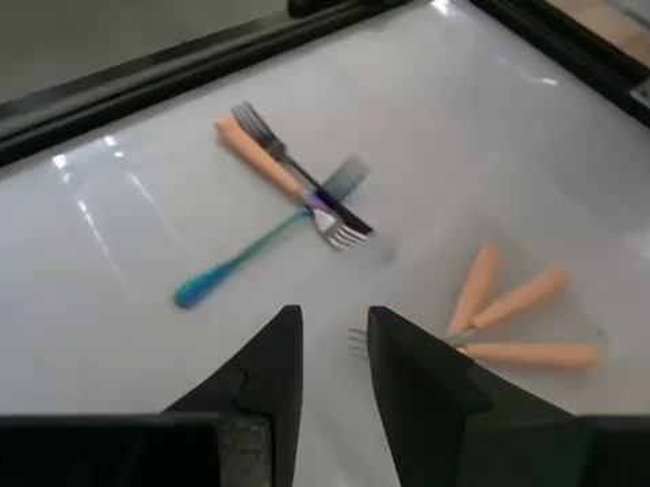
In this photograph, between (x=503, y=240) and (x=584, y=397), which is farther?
(x=503, y=240)

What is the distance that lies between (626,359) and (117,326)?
0.405 m

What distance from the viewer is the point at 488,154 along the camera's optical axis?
1.544 ft

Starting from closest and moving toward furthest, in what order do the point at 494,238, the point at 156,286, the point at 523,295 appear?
the point at 156,286, the point at 523,295, the point at 494,238

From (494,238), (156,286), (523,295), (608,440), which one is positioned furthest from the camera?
(494,238)

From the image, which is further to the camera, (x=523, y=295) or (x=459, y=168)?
(x=459, y=168)

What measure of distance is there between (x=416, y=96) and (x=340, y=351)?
1.024ft

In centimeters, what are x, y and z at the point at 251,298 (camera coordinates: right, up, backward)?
(-5.9, -4.4, -34.6)

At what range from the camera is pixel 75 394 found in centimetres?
29.1

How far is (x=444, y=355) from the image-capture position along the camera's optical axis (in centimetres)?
7.9

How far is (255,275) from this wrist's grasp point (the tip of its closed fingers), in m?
0.254

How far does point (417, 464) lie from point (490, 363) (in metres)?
0.294

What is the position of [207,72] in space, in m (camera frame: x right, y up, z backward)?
(-0.126, 0.183, -0.463)

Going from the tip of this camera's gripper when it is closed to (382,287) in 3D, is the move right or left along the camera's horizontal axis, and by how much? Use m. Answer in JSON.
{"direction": "right", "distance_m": 0.044}

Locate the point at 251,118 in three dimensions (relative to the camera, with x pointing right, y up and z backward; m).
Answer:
(-0.074, 0.125, -0.434)

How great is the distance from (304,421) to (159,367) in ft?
0.363

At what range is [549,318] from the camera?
37.7 cm

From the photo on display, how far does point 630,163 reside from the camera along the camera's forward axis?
49.9 cm

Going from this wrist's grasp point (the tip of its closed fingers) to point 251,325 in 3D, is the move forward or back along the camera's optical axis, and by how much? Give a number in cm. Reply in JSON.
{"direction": "forward", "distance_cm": 22.5}

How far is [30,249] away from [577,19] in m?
0.719

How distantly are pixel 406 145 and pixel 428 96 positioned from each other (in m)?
0.087

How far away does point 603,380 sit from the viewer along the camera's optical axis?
35.6 cm

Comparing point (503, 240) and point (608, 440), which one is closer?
point (608, 440)

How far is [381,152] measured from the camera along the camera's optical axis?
44.8 centimetres

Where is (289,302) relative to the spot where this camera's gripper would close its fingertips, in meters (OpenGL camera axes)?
(-0.032, -0.027, -0.239)

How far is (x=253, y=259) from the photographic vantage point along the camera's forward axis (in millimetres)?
364

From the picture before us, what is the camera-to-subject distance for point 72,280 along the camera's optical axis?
33.1 cm
